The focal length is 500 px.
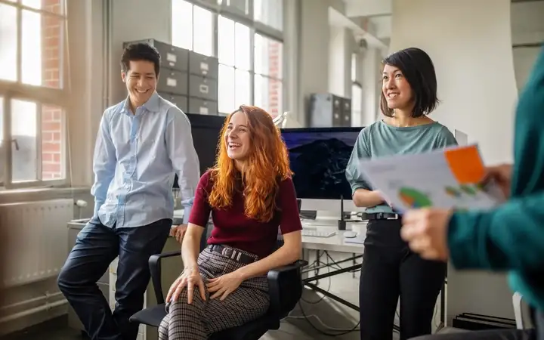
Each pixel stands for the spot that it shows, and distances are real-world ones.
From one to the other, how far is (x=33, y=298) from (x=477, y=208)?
290 centimetres

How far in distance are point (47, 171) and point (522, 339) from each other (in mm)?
2901

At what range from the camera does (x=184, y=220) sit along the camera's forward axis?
223 centimetres

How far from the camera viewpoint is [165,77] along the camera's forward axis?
365cm

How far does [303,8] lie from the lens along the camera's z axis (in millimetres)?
6238

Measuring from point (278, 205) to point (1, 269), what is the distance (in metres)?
1.79

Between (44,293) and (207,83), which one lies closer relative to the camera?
(44,293)

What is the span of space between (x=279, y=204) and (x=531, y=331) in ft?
3.27

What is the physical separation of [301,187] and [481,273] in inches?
41.2

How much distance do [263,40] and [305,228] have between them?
3.84 metres

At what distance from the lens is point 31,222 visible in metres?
2.86

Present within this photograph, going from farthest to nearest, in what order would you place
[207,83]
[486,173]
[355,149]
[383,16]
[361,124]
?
1. [361,124]
2. [383,16]
3. [207,83]
4. [355,149]
5. [486,173]

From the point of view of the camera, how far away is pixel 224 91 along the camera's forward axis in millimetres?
5160

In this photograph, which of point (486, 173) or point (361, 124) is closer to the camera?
point (486, 173)

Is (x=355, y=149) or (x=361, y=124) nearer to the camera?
(x=355, y=149)

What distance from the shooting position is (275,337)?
2.87 m

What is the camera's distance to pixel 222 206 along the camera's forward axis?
73.2 inches

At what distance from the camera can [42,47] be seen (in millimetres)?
3158

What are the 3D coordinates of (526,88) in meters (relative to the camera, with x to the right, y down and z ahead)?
(0.39, -0.13, 0.76)

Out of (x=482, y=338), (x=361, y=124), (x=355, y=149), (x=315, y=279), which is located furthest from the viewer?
(x=361, y=124)

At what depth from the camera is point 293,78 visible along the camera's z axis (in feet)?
20.4

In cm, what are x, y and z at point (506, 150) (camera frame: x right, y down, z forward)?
(187, -15, 397)

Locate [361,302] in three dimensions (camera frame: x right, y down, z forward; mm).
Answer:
(294, 436, 1633)
